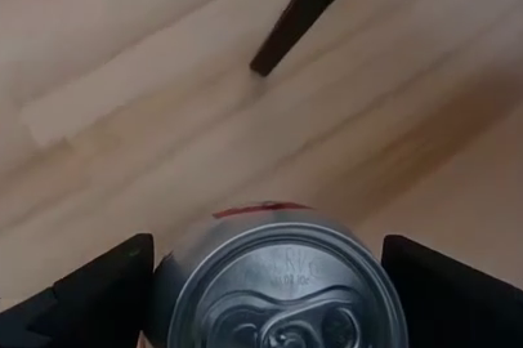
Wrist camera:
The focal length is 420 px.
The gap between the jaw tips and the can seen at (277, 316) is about 24 millimeters.
